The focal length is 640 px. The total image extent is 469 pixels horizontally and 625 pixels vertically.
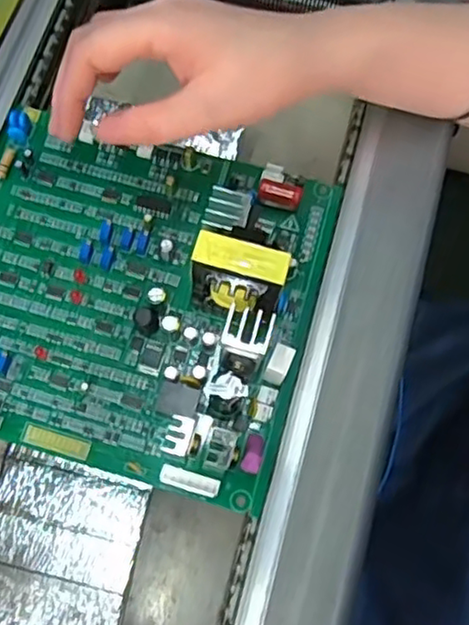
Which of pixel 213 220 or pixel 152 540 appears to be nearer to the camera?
pixel 213 220

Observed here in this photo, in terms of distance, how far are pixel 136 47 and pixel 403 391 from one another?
0.277 metres

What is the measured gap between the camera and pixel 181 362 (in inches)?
12.50

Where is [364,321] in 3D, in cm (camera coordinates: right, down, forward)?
(6.2, 0.5, 31.5)

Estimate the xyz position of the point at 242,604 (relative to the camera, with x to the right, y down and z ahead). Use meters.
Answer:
(0.003, 0.130, 0.284)

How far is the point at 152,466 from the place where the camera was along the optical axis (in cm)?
30.2

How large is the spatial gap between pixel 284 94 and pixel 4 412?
0.200 m

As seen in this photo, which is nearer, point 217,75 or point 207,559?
point 217,75

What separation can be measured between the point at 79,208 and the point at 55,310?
0.190ft

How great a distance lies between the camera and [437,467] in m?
0.400

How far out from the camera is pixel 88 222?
13.28 inches

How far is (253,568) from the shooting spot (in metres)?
0.289

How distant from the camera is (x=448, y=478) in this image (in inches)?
15.37

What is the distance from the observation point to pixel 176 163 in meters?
0.351

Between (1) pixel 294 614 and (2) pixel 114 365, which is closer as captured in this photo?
(1) pixel 294 614

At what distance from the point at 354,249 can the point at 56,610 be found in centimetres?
26.5

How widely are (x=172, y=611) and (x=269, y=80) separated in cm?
29.9

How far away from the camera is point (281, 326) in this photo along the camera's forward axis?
1.078 ft

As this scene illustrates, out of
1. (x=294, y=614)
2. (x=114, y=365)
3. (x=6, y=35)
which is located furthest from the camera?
(x=6, y=35)

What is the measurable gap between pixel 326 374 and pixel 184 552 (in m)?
0.159

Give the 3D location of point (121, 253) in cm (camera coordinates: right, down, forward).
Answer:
(-6.0, -3.0, 33.3)

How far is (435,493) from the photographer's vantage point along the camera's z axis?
39.5cm

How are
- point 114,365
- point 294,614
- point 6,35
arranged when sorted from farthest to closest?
point 6,35
point 114,365
point 294,614
